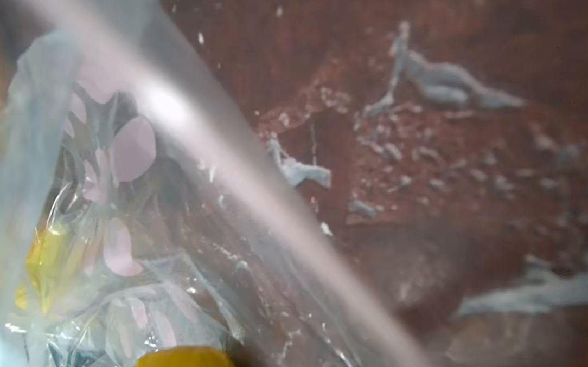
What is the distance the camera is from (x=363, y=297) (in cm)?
8.3

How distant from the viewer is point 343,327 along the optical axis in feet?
0.301

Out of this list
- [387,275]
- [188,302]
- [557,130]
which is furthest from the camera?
[188,302]

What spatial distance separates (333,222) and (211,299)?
0.090 metres

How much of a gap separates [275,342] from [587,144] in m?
0.103

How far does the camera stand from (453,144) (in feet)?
0.198

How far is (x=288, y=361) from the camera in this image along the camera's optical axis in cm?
11.8

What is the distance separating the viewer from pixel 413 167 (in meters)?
0.067

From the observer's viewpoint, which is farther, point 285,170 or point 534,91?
point 285,170

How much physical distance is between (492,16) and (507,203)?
2.5 centimetres

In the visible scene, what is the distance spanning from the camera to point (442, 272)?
0.218ft

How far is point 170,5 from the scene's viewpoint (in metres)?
0.121

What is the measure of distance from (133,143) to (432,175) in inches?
5.99

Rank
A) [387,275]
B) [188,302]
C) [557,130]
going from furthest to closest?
1. [188,302]
2. [387,275]
3. [557,130]

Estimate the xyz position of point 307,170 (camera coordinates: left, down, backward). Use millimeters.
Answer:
(-4, -2, -89)

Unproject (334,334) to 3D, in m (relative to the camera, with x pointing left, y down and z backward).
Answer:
(-0.011, 0.038, -0.095)

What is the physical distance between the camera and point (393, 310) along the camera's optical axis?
0.077m

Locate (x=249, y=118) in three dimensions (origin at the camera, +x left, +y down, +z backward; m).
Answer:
(0.012, -0.016, -0.103)

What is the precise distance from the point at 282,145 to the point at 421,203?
4.0 cm

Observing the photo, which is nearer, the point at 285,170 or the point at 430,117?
the point at 430,117

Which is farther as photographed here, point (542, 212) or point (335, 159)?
point (335, 159)

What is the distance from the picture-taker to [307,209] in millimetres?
92

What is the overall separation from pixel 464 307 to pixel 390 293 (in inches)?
0.66
